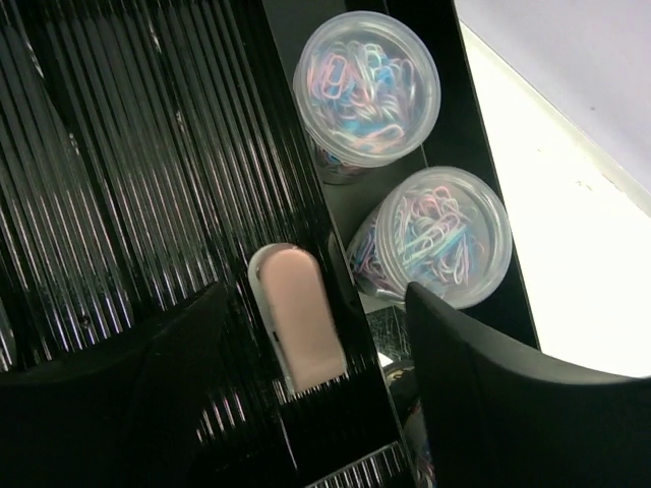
line length the spot at pixel column 69, row 73 to the black tray at column 153, row 153 ... 4.6 cm.
camera depth of the black tray at column 153, row 153 ... 17.5 cm.
the spot at pixel column 55, row 147 camera depth ... 16.4 cm.
real distance the spot at pixel column 59, row 451 to the spot at pixel column 108, row 169 ... 13.8 cm.
depth gap the spot at pixel column 365, row 154 vs the spot at pixel column 59, row 451 ... 10.1 cm.
depth reading for the spot at pixel column 69, row 73 ... 16.7 cm.
the spot at pixel column 305, row 464 distance from the spot at pixel column 55, row 147 ... 17.0 cm.
range to the spot at pixel column 108, row 169 ... 17.0 cm.
